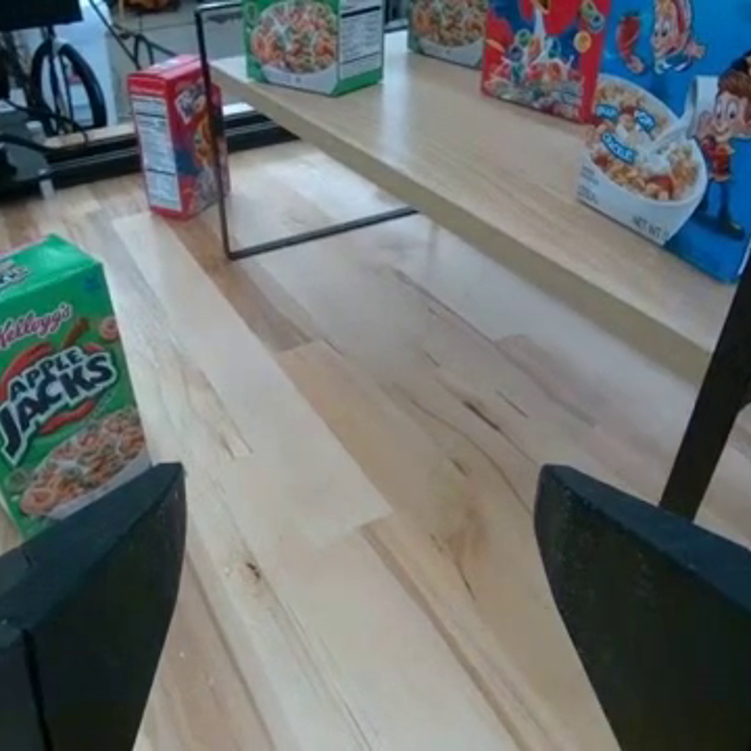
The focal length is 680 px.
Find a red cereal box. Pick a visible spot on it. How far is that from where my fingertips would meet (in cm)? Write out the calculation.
Where the fingertips would meet: at (368, 495), depth ≈ 10.9 cm
Red cereal box: at (172, 113), depth ≈ 55.3 cm
Forward = object depth − fingertip depth = 55.3 − 10.9 = 44.4 cm
Right of the fingertips ≈ -11.9 cm
Down from the fingertips ≈ -23.9 cm
Total distance = √(forward² + right² + down²) = √(44.4² + (-11.9)² + (-23.9)²) = 51.8 cm
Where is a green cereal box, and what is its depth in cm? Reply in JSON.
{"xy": [13, 313], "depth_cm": 26.5}
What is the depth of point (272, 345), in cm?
44.3
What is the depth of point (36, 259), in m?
0.28
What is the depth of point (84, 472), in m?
0.32
